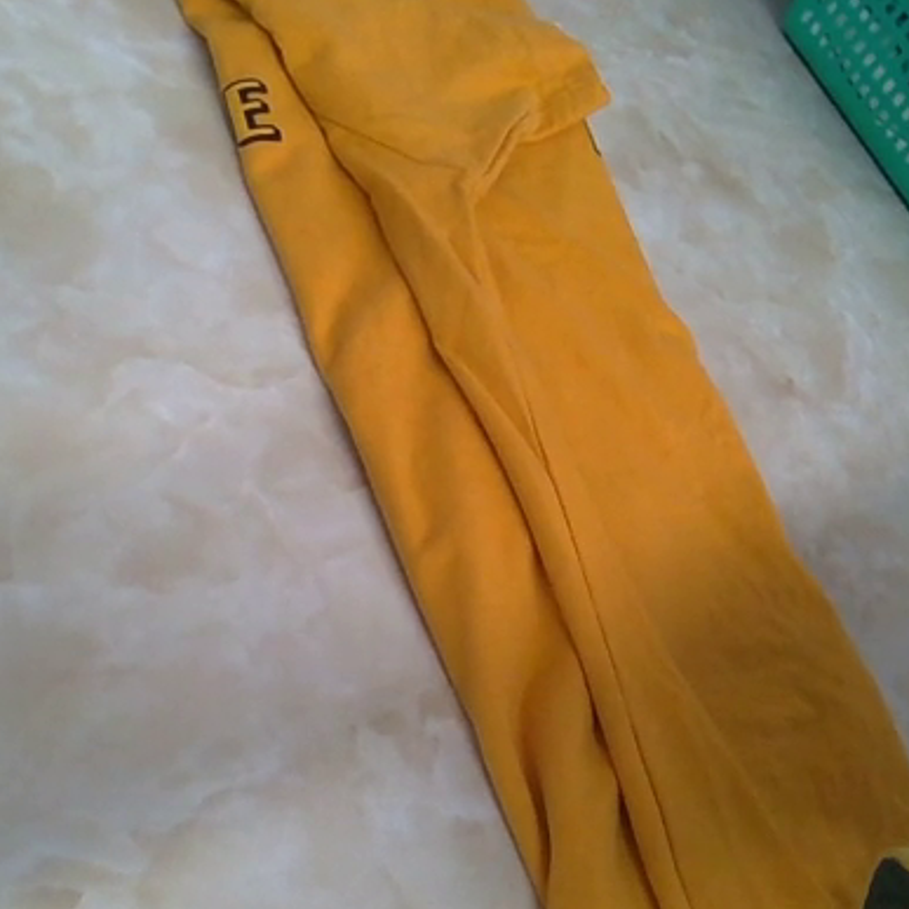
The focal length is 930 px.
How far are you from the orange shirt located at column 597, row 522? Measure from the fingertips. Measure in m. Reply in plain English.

Distance from the claw tips to the orange shirt is estimated at 0.225 m.

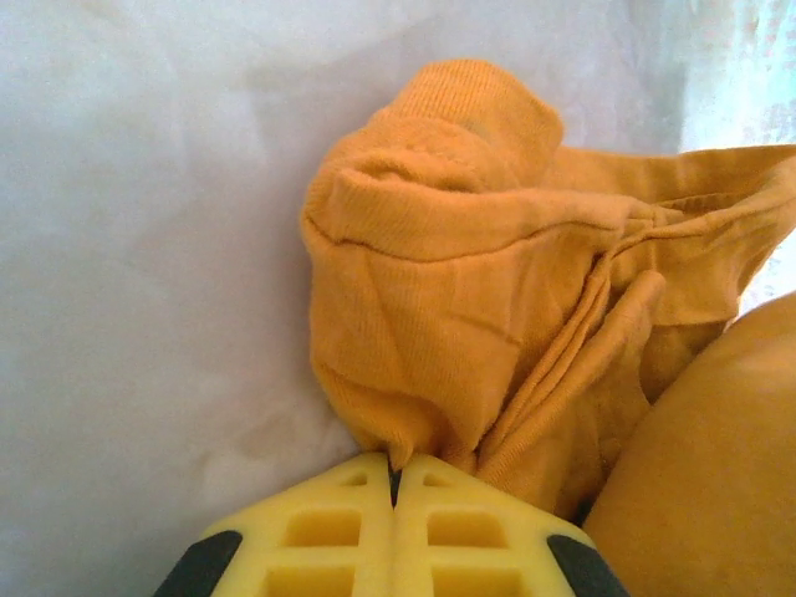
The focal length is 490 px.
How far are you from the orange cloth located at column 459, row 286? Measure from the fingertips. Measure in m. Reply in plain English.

Distance from the claw tips to the orange cloth located at column 459, row 286 is estimated at 0.044 m.

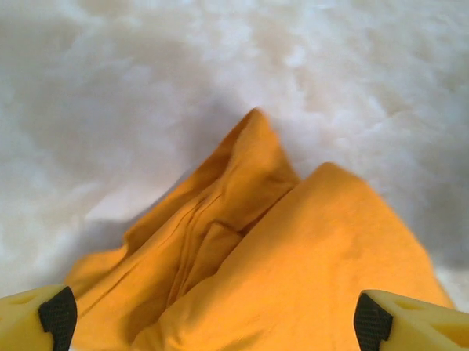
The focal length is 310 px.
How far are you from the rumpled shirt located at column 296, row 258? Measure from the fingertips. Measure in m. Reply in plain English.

Distance from the claw tips to the rumpled shirt located at column 296, row 258 is estimated at 0.084 m.

